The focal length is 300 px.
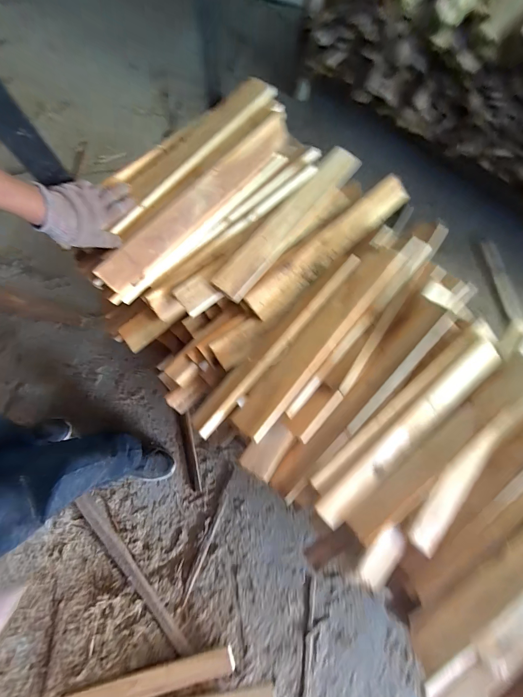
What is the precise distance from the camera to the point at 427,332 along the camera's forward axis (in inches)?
24.16

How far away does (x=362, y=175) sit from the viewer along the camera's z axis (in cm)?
137.4

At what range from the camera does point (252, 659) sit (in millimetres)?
937

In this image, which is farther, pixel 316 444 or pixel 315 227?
pixel 315 227

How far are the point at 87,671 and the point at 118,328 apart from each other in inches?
41.00

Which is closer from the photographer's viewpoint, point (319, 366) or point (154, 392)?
point (319, 366)

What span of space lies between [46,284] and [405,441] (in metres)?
1.281

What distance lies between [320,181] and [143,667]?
4.770 ft

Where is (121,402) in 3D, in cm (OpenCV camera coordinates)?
(-49.7, 19.2, 108.3)

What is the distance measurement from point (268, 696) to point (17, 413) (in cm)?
116.1

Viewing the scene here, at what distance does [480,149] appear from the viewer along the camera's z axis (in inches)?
42.62

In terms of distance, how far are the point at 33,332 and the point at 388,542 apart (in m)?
1.277

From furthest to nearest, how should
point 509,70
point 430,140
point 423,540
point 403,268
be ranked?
point 430,140 > point 509,70 > point 403,268 > point 423,540

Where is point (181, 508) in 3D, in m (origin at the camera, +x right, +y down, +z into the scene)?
(-0.269, 0.539, 1.027)

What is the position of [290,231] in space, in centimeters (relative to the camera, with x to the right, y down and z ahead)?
(6.7, -26.9, 69.9)

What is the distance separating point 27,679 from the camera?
0.902 m

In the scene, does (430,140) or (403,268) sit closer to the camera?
(403,268)

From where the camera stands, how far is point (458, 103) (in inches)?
41.41

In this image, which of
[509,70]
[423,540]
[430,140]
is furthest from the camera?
[430,140]

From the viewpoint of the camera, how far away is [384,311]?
2.115 feet

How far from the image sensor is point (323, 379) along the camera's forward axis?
0.609 meters

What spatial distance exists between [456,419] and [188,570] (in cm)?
92.5

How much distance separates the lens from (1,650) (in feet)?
2.994
